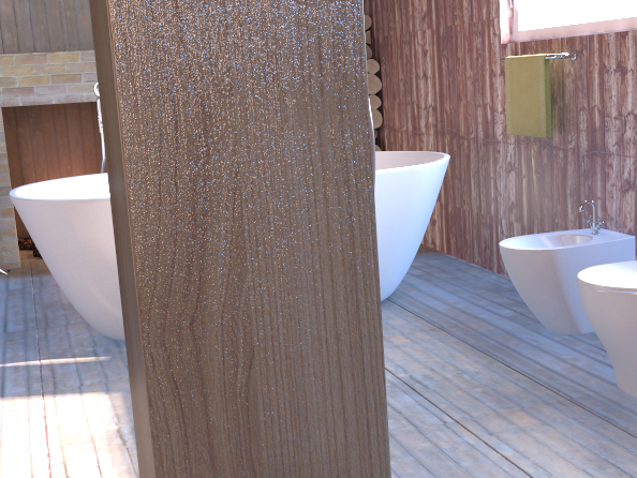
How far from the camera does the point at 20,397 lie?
11.4 feet

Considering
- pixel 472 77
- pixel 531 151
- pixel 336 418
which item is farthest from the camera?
pixel 472 77

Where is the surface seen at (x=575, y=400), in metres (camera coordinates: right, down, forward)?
(0.82, 0.51, 2.98)

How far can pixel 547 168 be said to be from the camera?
427 cm

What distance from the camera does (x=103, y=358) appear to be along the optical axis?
12.7 feet

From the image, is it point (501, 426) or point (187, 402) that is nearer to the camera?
point (187, 402)

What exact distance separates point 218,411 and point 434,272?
13.3ft

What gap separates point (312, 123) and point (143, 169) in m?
0.18

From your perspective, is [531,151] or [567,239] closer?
[567,239]

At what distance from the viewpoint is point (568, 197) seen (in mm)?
4121

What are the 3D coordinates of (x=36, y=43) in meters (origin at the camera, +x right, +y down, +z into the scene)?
(-1.75, -1.22, 6.06)

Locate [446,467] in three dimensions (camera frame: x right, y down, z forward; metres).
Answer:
(0.35, 0.62, 2.56)

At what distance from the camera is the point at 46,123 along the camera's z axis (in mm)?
7268

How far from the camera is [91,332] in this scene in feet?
14.1

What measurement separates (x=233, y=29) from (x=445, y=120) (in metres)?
4.47

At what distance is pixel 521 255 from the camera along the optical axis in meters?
3.58

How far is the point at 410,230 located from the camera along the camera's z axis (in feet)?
13.8

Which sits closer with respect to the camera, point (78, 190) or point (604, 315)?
point (604, 315)

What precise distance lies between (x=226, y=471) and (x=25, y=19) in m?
5.53

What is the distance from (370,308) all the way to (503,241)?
9.20 ft

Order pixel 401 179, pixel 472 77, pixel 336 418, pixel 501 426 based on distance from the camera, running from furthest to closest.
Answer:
pixel 472 77 > pixel 401 179 > pixel 501 426 > pixel 336 418

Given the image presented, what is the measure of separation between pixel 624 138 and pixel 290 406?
2966 mm

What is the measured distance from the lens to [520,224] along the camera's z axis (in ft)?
15.1
